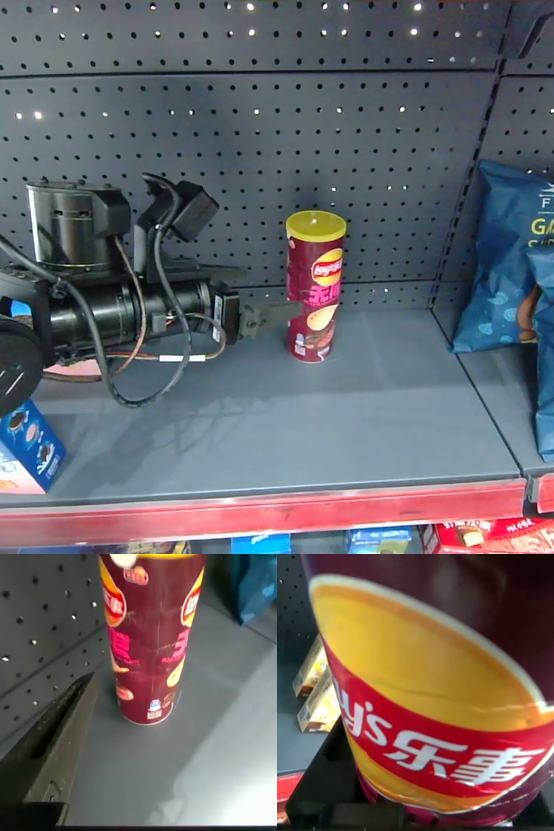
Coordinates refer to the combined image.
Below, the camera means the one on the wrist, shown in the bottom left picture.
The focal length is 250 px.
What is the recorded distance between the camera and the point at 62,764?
0.290ft

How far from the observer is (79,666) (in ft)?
0.882

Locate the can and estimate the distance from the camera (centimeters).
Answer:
[149, 638], 18.2 centimeters

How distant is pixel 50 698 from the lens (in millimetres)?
265

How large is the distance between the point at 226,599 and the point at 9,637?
327 mm

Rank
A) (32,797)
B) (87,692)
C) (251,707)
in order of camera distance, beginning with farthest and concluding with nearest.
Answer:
(251,707) → (87,692) → (32,797)

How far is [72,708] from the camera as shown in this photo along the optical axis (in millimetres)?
101

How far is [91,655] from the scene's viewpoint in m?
0.274

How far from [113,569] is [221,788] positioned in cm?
20.8

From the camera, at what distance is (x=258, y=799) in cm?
23.2

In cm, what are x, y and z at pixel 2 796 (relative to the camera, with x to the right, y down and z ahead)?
(-3.4, 2.6, 6.9)

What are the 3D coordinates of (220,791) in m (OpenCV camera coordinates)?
(0.079, 0.096, 0.235)

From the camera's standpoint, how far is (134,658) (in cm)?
20.1

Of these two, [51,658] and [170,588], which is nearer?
[170,588]

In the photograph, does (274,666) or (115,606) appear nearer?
(115,606)

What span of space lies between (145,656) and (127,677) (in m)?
0.032

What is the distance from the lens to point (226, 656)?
32.9cm

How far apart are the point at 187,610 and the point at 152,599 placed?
29 millimetres
